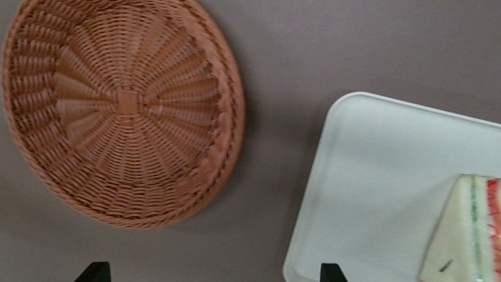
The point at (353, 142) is 0.000 m above the tabletop.
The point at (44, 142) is 0.034 m above the tabletop.
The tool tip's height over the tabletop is 0.268 m.
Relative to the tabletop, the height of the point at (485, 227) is 0.043 m.
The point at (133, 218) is 0.050 m above the tabletop.
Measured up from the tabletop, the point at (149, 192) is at 0.020 m.
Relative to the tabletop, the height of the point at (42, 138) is 0.034 m.
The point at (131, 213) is 0.045 m above the tabletop.
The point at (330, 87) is 0.000 m above the tabletop.
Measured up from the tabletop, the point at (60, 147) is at 0.022 m.
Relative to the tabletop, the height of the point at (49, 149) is 0.034 m.
